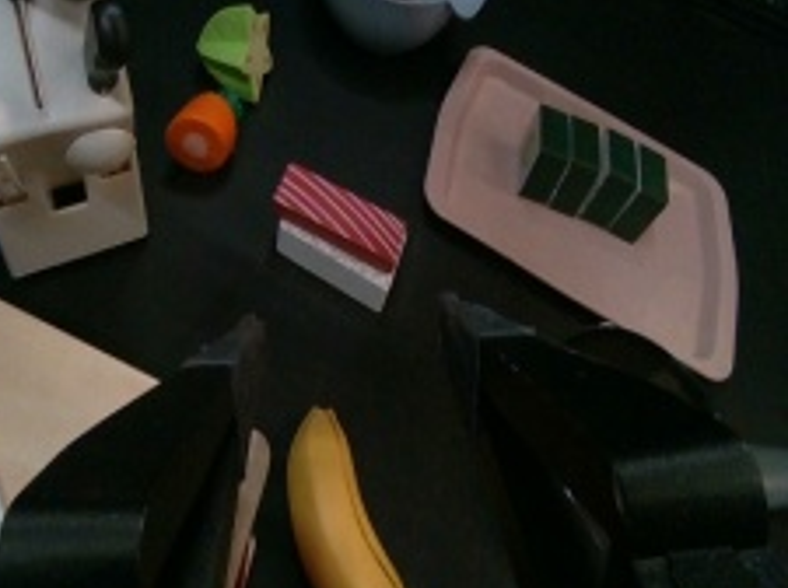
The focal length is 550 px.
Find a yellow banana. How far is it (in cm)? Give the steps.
Pixel: (341, 533)
Edge pixels: (300, 552), (370, 520)
Apparent size = sqrt((370 - 300)^2 + (552 - 520)^2) = 77 px
Real size ≈ 3.4 cm
Depth = focal length * real size / apparent size = 550 * 3.4 / 77 = 24.3 cm
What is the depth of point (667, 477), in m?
0.072
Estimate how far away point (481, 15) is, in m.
0.491
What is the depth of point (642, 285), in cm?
38.3
